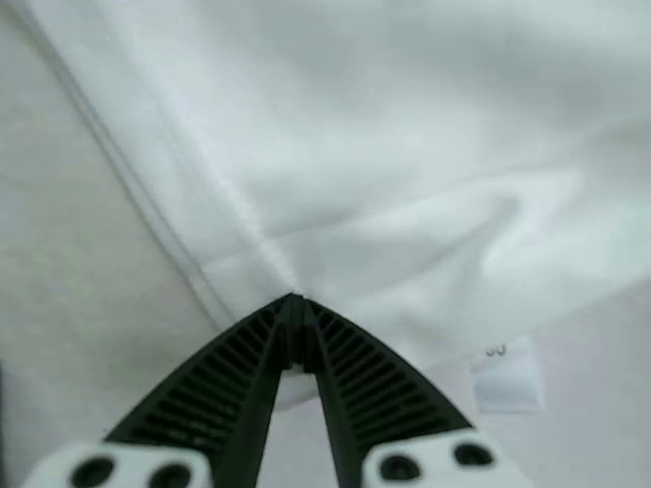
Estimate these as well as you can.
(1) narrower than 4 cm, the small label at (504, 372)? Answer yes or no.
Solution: Yes
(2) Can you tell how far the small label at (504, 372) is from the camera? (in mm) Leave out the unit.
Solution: 126
